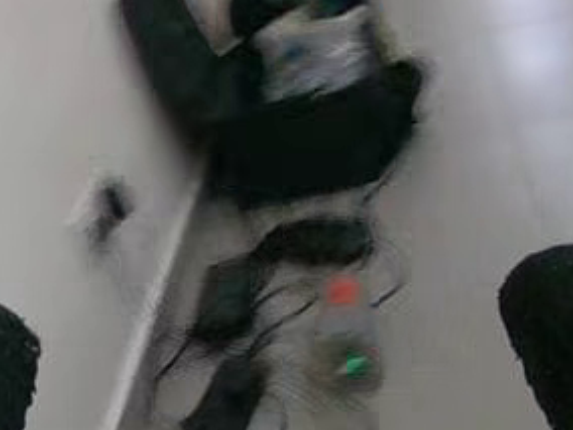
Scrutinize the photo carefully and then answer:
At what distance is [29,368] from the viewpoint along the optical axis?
102mm

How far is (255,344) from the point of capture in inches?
49.21

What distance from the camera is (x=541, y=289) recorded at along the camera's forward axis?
0.323ft

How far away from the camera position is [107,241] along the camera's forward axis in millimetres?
1188

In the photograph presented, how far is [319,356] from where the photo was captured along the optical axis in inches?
44.66
